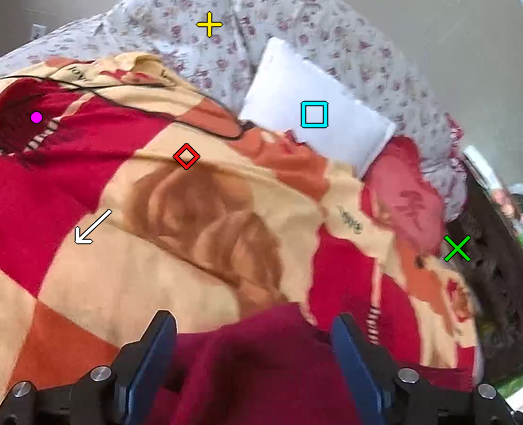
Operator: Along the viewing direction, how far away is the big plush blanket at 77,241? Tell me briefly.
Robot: I'd say 6.5 inches.
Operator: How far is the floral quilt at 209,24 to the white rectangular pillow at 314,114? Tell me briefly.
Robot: It comes to 13.4 inches.
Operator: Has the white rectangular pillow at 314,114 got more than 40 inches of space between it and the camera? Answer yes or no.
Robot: no
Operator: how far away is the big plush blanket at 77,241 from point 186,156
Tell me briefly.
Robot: My estimate is 5.4 inches.
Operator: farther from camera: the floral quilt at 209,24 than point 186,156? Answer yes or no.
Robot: yes
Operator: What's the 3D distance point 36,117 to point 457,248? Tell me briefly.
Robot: approx 59.0 inches
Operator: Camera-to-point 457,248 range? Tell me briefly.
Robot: Looks like 44.8 inches.
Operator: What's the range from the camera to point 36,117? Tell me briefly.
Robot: I'd estimate 9.7 inches.
